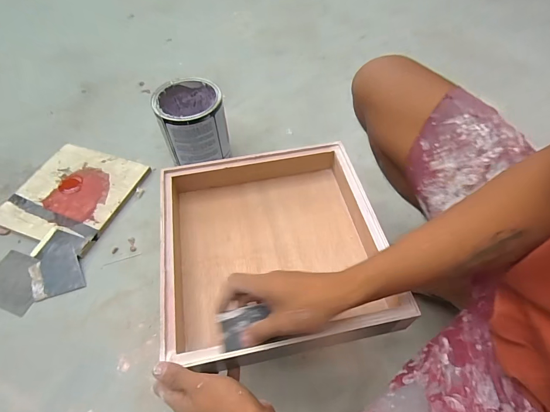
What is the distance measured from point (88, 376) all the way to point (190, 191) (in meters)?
0.394

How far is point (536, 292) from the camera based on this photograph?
0.302 metres

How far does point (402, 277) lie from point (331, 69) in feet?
3.422

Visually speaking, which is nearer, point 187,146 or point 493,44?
point 187,146

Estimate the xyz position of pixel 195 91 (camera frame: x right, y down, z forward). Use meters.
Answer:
(-0.203, -0.295, 0.848)

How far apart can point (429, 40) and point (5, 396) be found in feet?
5.324

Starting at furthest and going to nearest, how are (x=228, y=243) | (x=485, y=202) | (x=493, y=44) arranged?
(x=493, y=44)
(x=228, y=243)
(x=485, y=202)

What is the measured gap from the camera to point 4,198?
869 millimetres

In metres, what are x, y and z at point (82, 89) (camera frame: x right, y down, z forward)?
(-0.645, -0.390, 1.110)

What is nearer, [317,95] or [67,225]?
[67,225]

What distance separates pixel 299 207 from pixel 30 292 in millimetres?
606

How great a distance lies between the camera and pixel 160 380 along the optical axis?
357 millimetres

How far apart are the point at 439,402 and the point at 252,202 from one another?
373 millimetres

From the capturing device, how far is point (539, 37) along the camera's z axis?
48.00 inches

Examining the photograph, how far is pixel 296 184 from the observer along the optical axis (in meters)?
0.594

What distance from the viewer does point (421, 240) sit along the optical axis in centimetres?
34.9

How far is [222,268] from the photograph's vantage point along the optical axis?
49.4 centimetres

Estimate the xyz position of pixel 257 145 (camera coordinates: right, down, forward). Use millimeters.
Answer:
(-52, -181, 987)

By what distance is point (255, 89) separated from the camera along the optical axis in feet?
3.332

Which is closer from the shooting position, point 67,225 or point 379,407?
point 379,407

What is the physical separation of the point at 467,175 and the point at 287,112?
656 millimetres

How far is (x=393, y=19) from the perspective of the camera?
1373mm

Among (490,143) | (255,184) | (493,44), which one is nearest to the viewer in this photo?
(490,143)
